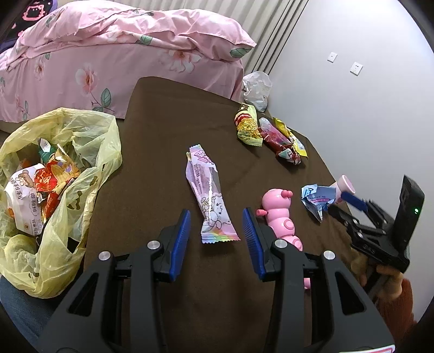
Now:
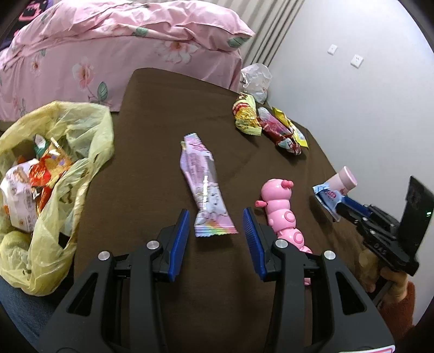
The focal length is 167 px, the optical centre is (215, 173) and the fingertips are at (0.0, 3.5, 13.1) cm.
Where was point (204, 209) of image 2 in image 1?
[209, 218]
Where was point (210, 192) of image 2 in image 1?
[214, 202]
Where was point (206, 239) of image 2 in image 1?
[210, 245]
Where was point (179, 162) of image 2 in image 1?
[185, 173]
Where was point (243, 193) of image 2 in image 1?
[244, 202]
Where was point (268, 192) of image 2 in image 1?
[269, 201]
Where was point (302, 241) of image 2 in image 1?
[300, 247]
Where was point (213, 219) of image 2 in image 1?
[217, 227]
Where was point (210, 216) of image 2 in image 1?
[215, 224]
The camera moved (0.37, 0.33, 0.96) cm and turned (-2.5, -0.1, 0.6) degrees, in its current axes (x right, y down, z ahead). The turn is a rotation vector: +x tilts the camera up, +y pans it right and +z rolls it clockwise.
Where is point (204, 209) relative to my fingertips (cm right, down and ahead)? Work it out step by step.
Match in image 1: (209, 218)
Lens distortion: small
With the camera's turn undone = (209, 218) rotated by (2.5, 0.1, -0.6) degrees = (210, 210)
Disparity in x = 210 - 204 = 6 px, too small to triangulate
Estimated depth ≈ 12.8 cm
Right of the camera = (x - centre x) · depth / focal length = (204 - 215) · 12.8 / 167 = -0.8 cm
Down from the camera = (y - centre y) · depth / focal length = (209 - 173) · 12.8 / 167 = 2.8 cm
Offset = (right, down, depth) - fingertips = (-0.8, 2.8, 12.8) - (0.0, 3.5, 13.1) = (-0.8, -0.7, -0.3) cm
If I closed now, would that point be between the fingertips? yes
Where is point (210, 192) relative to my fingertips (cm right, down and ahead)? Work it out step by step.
Match in image 1: (214, 202)
Lens distortion: small
With the camera's turn undone = (214, 202) rotated by (2.5, 0.1, -0.6) degrees = (215, 195)
Disparity in x = 215 - 210 = 5 px, too small to triangulate
Estimated depth ≈ 13.7 cm
Right of the camera = (x - centre x) · depth / focal length = (210 - 215) · 13.7 / 167 = -0.4 cm
Down from the camera = (y - centre y) · depth / focal length = (192 - 173) · 13.7 / 167 = 1.6 cm
Offset = (right, down, depth) - fingertips = (-0.4, 1.6, 13.7) - (0.0, 3.5, 13.1) = (-0.4, -1.9, 0.6) cm
If I closed now, would that point be between the fingertips? maybe
